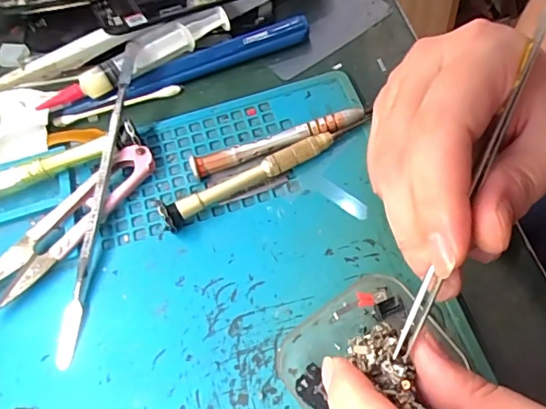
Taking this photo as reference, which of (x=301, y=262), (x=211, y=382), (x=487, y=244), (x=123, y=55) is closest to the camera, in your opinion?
(x=487, y=244)

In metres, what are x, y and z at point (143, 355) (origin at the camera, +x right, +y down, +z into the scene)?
(-0.057, 0.067, 0.218)

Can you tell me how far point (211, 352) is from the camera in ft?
0.702

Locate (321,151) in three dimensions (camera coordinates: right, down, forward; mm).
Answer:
(26, -27, 254)

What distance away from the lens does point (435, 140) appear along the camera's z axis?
150mm

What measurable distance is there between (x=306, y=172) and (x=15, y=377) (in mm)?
162

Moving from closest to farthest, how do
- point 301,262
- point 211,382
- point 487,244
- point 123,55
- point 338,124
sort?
point 487,244
point 211,382
point 301,262
point 338,124
point 123,55

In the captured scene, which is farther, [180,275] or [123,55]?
[123,55]

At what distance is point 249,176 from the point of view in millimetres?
248

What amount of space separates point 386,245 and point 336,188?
0.131 feet

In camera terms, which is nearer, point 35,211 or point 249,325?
point 249,325

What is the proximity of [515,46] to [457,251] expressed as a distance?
0.076 meters

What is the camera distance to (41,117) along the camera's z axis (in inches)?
11.21

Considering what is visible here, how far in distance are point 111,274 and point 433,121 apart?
16.5 centimetres

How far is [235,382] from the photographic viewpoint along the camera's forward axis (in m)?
0.205

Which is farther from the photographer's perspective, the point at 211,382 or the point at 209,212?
the point at 209,212

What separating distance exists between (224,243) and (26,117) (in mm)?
133

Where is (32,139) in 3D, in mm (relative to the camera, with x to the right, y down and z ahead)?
(-129, -34, 285)

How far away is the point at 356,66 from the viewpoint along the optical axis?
290mm

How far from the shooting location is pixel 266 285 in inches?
8.89

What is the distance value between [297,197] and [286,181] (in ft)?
0.038

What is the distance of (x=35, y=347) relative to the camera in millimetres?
226

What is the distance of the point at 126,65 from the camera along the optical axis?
28.9 centimetres
